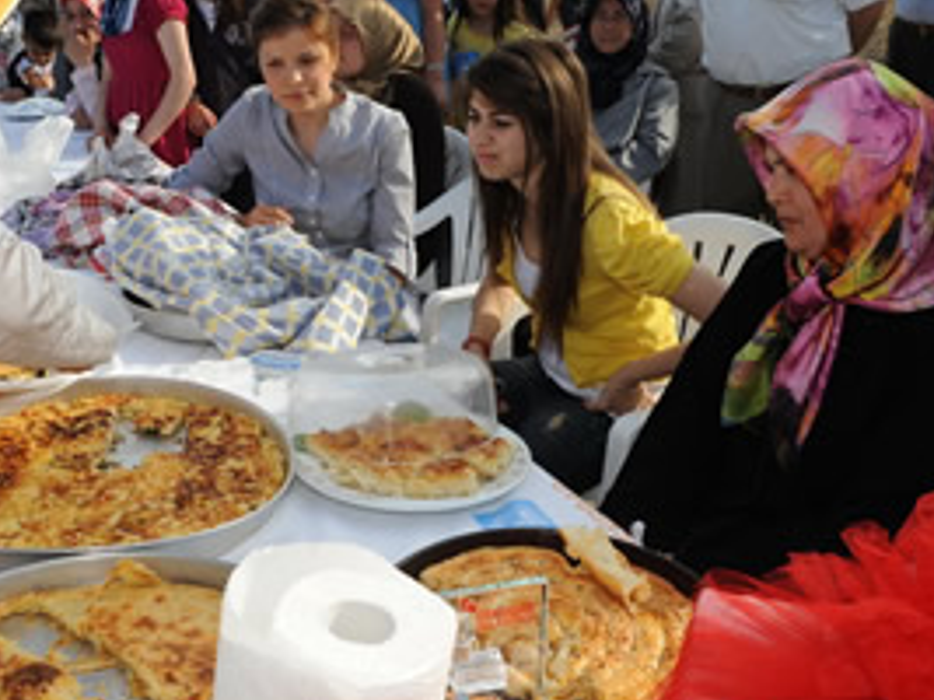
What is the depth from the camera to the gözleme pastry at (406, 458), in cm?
192.5
